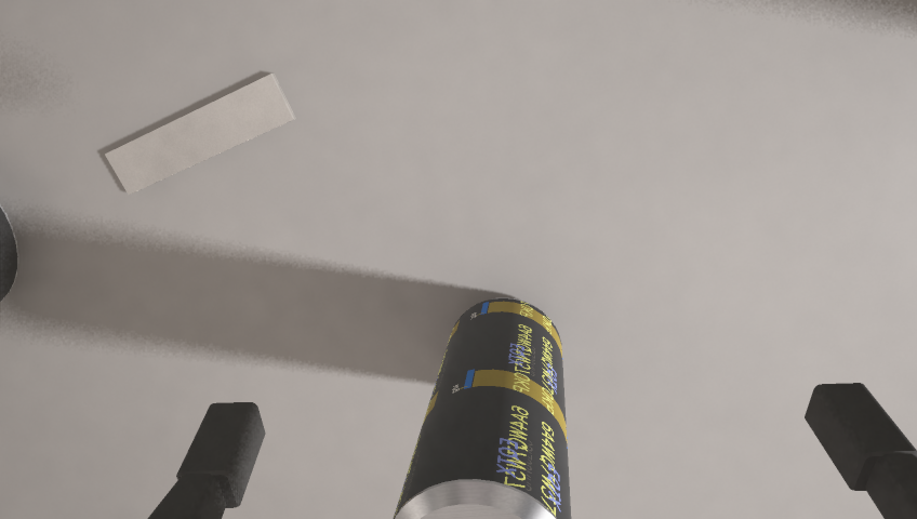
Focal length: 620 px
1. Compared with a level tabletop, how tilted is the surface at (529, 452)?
approx. 90°
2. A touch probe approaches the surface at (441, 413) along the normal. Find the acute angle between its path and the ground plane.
approx. 0°
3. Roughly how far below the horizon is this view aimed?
approx. 69°
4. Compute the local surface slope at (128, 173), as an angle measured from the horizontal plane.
approx. 0°
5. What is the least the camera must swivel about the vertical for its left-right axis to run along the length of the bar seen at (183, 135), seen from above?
approx. 23°
